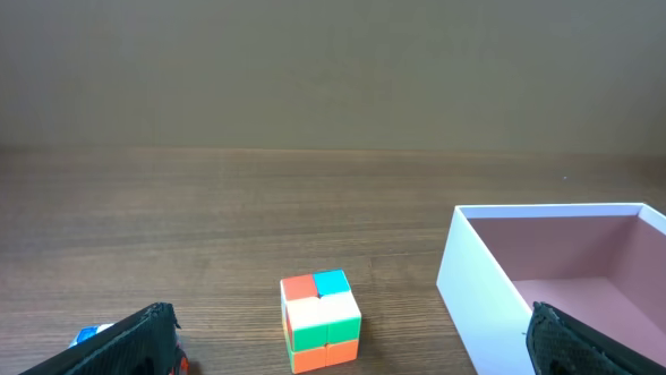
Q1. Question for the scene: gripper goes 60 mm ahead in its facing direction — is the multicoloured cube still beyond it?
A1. Yes

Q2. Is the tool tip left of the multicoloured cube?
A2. No

